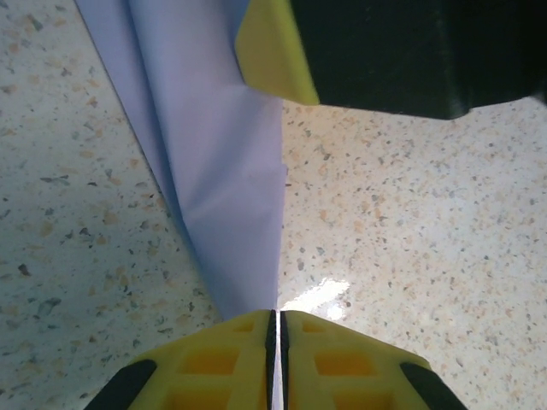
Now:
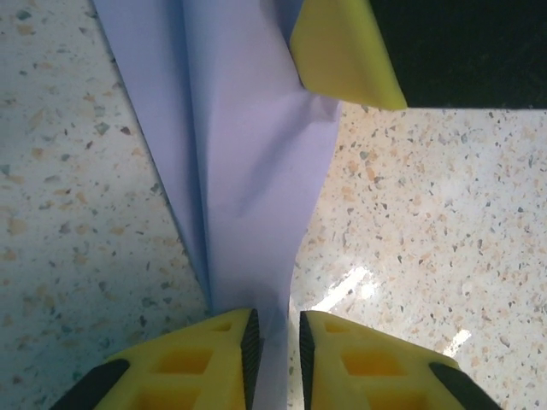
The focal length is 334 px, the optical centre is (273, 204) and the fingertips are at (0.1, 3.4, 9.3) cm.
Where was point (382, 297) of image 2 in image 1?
[372, 313]
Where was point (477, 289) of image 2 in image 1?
[444, 317]
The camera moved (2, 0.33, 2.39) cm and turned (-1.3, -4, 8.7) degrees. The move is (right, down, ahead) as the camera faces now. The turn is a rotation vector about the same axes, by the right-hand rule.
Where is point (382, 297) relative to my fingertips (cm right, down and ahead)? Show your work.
Same point in image 1: (372, 313)
Lens distortion: small
With the camera's turn undone = (372, 313) rotated by (1.3, 4, -8.7) degrees = (412, 289)
Disparity in x = 412 - 382 = 30 px
Pixels from centre = 412 - 273 = 139 px
Depth = (focal length * move right - pixels from centre * move ahead) / disparity = (334 * 2 - 139 * 2.39) / 30 = (668 - 332.21) / 30 = 335.79 / 30 = 11.2 cm
Right of the camera = (x - centre x) * depth / focal length = (382 - 273) * 11.2 / 334 = 3.7 cm
Down from the camera = (y - centre y) * depth / focal length = (297 - 204) * 11.2 / 334 = 3.1 cm
Offset = (right, down, depth) - fingertips = (3.7, 3.1, 11.2) - (0.1, 3.4, 9.3) = (3.6, -0.3, 1.9) cm
Between the fingers? no
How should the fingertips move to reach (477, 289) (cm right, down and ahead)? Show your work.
Same point in image 1: (444, 317)
Lens distortion: small
With the camera's turn undone = (444, 317) rotated by (1.3, 4, -8.7) degrees = (489, 283)
Disparity in x = 489 - 477 = 12 px
Pixels from centre = 489 - 273 = 216 px
Depth = (focal length * move right - pixels from centre * move ahead) / disparity = (334 * 2 - 216 * 2.39) / 12 = (668 - 516.24) / 12 = 151.76 / 12 = 12.6 cm
Right of the camera ~ 7.8 cm
Down from the camera ~ 3.3 cm
Offset = (right, down, depth) - fingertips = (7.8, 3.3, 12.6) - (0.1, 3.4, 9.3) = (7.7, -0.1, 3.3) cm
Between the fingers? no
